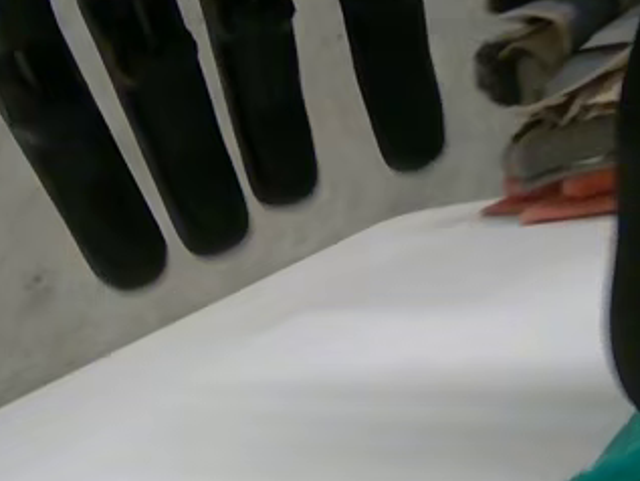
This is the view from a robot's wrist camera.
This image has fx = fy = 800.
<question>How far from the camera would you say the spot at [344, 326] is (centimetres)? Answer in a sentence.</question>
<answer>Looking through the camera, the spot at [344, 326] is about 49.8cm away.</answer>
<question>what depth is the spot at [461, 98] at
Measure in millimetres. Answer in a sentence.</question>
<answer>Along the camera's viewing axis, the spot at [461, 98] is 1063mm out.</answer>
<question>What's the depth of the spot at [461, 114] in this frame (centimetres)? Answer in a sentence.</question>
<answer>Along the camera's viewing axis, the spot at [461, 114] is 106.1cm out.</answer>
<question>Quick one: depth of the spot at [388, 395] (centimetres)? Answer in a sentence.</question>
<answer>Looking through the camera, the spot at [388, 395] is about 35.7cm away.</answer>
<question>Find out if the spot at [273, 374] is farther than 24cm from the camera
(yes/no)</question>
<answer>Yes</answer>
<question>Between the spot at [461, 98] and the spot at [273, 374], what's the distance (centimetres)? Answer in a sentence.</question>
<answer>The vector from the spot at [461, 98] to the spot at [273, 374] has a length of 70.8cm.</answer>
